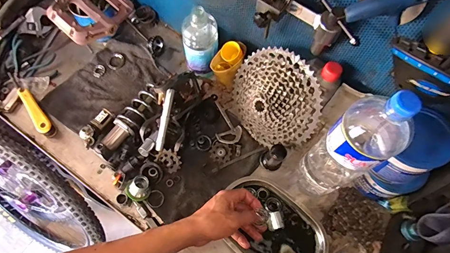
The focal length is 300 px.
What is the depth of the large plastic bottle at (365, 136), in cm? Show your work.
Edges: (293, 178), (421, 101)
True size ≈ 24.3 cm
Apparent size = √((421 − 293)² + (178 − 101)²) = 149 px
Depth = focal length × true size ÷ apparent size = 300 × 24.3 ÷ 149 = 48.9 cm
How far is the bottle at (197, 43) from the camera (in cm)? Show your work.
Edges: (199, 5), (199, 73)
True size ≈ 14.7 cm
Apparent size = 73 − 5 = 68 px
Depth = focal length × true size ÷ apparent size = 300 × 14.7 ÷ 68 = 64.9 cm
